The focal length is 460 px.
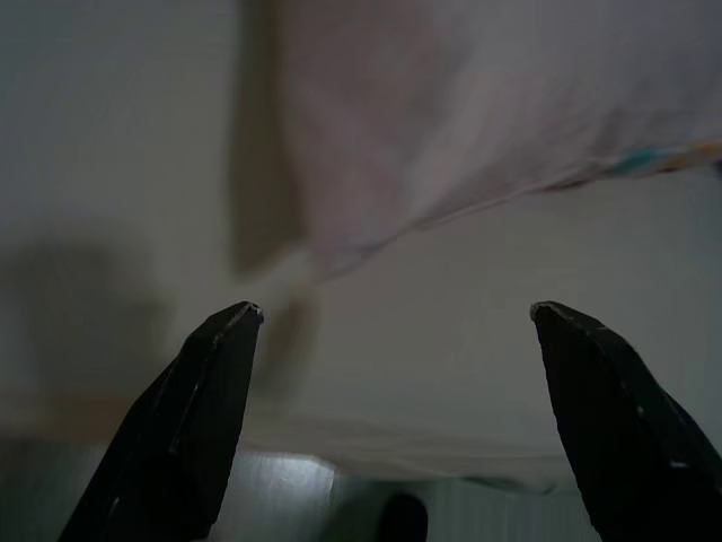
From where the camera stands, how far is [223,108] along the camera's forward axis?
0.916 feet

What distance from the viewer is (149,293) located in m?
0.24

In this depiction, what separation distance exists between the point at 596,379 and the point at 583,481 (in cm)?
2.0

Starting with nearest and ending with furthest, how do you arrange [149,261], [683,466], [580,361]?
[683,466] → [580,361] → [149,261]

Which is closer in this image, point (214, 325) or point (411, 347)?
point (214, 325)

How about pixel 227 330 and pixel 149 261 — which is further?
pixel 149 261

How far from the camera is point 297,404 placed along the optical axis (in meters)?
0.26

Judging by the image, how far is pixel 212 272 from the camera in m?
0.25

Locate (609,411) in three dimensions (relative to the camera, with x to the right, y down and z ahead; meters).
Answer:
(0.042, 0.024, 0.079)

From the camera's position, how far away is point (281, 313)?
0.832 ft

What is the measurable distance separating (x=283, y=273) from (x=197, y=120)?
0.11 meters

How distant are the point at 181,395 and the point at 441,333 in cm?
21.4

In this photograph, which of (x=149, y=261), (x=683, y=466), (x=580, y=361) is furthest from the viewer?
(x=149, y=261)

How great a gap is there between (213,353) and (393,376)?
7.49 inches

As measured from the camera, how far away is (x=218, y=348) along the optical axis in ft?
0.28

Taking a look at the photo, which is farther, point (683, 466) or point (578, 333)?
point (578, 333)

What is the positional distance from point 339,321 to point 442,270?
0.238 feet

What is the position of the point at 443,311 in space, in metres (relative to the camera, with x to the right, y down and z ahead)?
(0.047, 0.025, 0.278)

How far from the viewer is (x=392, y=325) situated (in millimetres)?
267

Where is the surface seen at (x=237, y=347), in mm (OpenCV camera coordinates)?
(-27, 16, 95)

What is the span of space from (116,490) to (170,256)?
0.20m

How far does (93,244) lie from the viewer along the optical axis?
24.0 cm

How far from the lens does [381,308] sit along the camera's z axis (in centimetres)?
26.8
